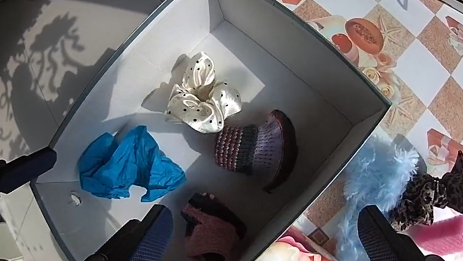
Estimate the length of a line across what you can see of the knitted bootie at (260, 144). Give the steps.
Real size ~ 6.9 cm
Endpoints: (226, 127), (295, 162)
Apparent size = sqrt((295 - 226)**2 + (162 - 127)**2) = 77 px
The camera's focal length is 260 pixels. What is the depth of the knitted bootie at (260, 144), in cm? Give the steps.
Depth = focal length * real size / apparent size = 260 * 6.9 / 77 = 23.3 cm
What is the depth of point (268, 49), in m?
0.277
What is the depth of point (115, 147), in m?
0.268
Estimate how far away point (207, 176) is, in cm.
27.3
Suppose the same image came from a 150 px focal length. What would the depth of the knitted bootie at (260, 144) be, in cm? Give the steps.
Depth = focal length * real size / apparent size = 150 * 6.9 / 77 = 13.4 cm
